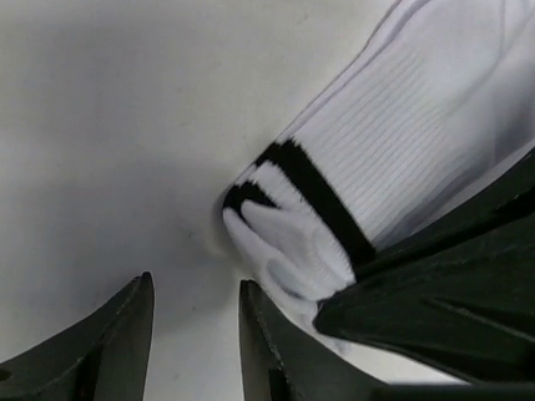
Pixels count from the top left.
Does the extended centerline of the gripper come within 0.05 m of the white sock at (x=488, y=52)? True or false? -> False
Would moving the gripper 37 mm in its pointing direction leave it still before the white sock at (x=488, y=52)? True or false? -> True
